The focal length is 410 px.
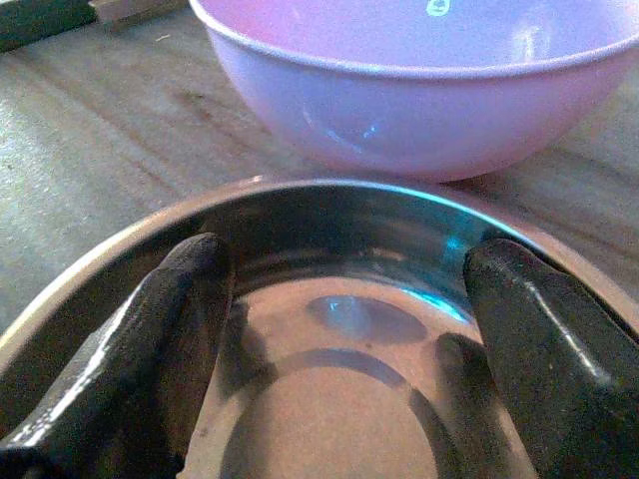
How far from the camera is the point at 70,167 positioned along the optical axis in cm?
16.6

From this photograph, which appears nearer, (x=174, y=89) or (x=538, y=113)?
(x=538, y=113)

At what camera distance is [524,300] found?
0.074 meters

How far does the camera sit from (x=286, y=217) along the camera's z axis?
4.63 inches

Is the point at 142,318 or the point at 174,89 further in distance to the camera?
the point at 174,89

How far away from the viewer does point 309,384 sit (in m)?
0.104

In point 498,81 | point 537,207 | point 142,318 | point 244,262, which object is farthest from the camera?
point 537,207

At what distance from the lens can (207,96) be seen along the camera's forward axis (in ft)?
0.648

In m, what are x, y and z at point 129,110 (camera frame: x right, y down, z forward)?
(-0.092, -0.060, 0.194)

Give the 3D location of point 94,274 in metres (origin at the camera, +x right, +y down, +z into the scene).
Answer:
(-0.054, 0.010, 0.097)

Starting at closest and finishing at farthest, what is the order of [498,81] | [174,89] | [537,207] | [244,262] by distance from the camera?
[498,81], [244,262], [537,207], [174,89]

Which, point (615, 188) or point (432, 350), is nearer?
point (432, 350)

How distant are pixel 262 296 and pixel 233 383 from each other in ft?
0.084

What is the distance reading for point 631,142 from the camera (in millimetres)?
165

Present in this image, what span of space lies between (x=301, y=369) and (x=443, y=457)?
3.9 centimetres

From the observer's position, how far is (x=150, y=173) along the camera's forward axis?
6.31 inches

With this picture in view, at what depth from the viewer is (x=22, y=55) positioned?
0.244 metres

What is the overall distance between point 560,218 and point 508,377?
3.28 inches

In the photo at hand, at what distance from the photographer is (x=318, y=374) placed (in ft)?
0.346

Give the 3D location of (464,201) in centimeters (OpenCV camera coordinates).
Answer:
(3.9, -0.9, 10.8)

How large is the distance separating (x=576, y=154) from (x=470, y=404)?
12.0 centimetres

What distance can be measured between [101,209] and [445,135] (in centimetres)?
12.2

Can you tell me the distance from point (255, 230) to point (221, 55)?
5.4cm
